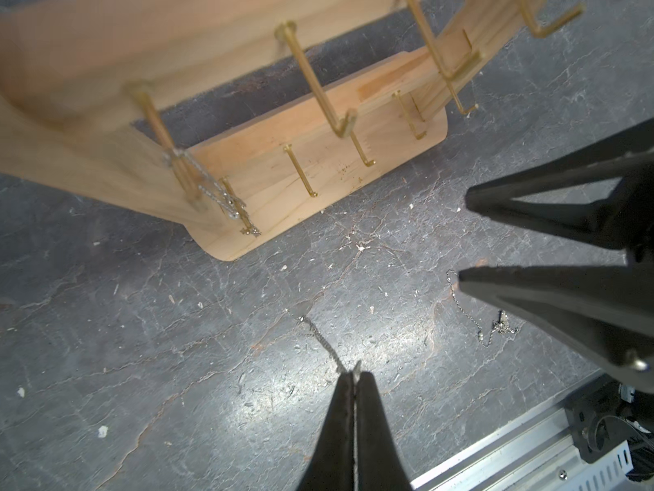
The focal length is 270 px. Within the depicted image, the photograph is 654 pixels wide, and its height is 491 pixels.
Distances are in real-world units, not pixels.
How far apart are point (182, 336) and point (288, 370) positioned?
88 mm

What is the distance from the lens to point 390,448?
0.211 feet

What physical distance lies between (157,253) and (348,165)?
0.169 meters

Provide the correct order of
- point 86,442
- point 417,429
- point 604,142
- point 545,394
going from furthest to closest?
1. point 545,394
2. point 417,429
3. point 86,442
4. point 604,142

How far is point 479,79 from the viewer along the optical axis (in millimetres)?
274

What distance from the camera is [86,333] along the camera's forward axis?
0.737 feet

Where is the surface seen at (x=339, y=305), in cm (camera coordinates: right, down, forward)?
(1.4, 5.1, 25.0)

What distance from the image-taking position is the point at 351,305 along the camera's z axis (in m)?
0.252

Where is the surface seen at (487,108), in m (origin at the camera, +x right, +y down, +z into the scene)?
(0.174, -0.138, 0.275)

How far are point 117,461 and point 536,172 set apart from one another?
1.072 ft

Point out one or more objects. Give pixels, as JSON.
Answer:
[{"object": "silver chain", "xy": [216, 191]}, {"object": "necklace", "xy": [323, 342]}]

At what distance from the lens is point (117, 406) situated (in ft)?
0.744

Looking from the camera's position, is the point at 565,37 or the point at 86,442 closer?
the point at 86,442

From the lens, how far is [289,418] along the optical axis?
0.796 ft

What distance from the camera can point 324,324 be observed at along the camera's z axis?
0.248 metres

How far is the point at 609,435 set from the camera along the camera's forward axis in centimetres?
27.6

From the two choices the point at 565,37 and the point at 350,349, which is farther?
the point at 565,37

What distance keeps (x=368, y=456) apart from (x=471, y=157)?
285 mm
